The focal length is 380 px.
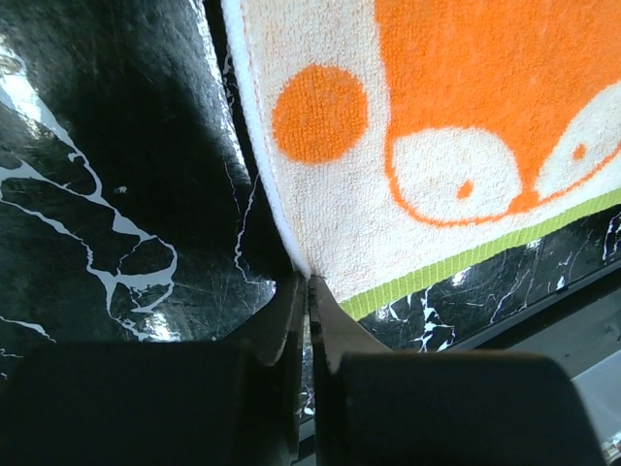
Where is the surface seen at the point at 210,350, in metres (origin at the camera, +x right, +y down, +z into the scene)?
(-0.012, 0.013, 0.043)

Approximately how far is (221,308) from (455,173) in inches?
4.18

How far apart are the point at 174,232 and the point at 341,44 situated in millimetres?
76

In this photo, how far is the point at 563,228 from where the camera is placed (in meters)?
0.224

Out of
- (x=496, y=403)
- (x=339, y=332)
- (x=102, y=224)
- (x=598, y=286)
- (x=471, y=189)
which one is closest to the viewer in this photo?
(x=496, y=403)

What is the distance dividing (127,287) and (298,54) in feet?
0.298

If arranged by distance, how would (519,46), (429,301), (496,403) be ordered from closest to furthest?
(496,403)
(519,46)
(429,301)

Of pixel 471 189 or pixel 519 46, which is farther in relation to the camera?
pixel 471 189

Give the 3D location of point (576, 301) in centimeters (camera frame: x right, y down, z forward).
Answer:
(20.9, 5.1, 29.5)

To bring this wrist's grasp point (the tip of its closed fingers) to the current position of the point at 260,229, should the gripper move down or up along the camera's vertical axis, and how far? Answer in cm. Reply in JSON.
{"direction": "up", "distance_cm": 2.2}

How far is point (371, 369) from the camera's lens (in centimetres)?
4.0

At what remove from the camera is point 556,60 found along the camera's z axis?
144 millimetres

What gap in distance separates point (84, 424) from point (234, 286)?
11.3cm

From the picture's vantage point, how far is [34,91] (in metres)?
0.089

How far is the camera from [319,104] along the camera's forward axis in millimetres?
113

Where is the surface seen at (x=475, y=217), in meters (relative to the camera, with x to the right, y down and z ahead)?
(0.074, -0.008, 0.169)

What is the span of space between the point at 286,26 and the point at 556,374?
0.322 feet

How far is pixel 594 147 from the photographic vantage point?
17.8cm

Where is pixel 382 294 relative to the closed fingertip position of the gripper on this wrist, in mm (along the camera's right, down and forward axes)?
(33, 6, 19)

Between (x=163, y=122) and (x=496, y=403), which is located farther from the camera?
(x=163, y=122)

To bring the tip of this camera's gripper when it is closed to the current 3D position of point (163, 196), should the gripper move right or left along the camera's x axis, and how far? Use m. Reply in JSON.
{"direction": "left", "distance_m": 0.043}

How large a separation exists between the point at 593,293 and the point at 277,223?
0.295 metres

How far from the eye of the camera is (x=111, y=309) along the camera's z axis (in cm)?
12.7

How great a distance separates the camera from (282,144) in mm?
115

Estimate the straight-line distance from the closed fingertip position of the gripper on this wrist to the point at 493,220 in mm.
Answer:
94

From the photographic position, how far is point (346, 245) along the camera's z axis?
0.145 metres
